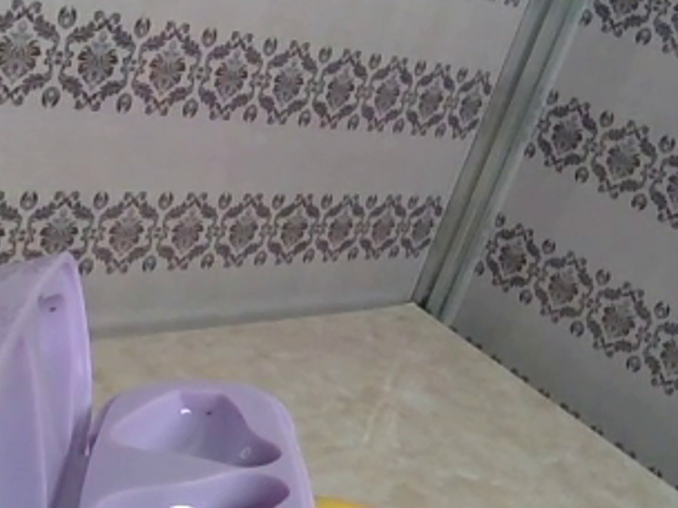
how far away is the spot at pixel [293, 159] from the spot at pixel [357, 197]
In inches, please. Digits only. 4.1
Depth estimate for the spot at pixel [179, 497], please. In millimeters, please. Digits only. 75
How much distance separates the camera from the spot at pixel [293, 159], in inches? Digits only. 29.6
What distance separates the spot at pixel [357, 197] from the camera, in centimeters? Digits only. 83.5
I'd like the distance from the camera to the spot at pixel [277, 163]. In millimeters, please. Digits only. 744
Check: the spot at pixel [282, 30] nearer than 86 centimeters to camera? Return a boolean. True
